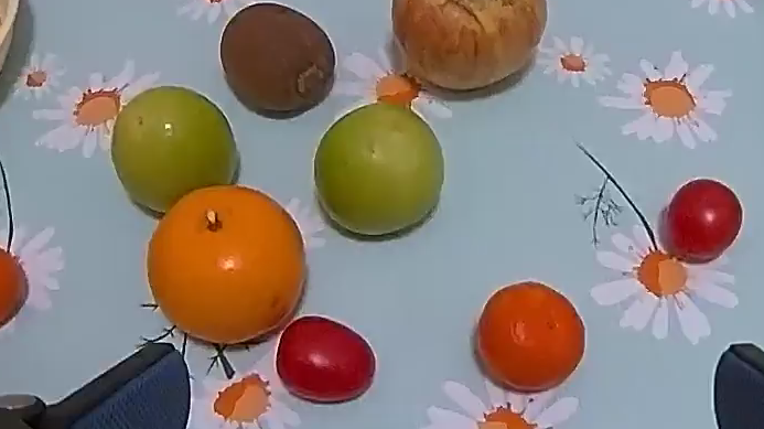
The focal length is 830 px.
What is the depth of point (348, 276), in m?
0.333
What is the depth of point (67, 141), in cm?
38.1
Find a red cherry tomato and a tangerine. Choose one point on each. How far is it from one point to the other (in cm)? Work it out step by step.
Red cherry tomato: at (321, 356), depth ≈ 28.4 cm
Tangerine: at (223, 257), depth ≈ 28.5 cm
Offset across the image ≈ 5.0 cm
Depth offset = 28.5 − 28.4 = 0.1 cm
Total distance = √(offset across the image² + depth offset²) = √(5.0² + 0.1²) = 5.0 cm
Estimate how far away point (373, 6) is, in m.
0.441
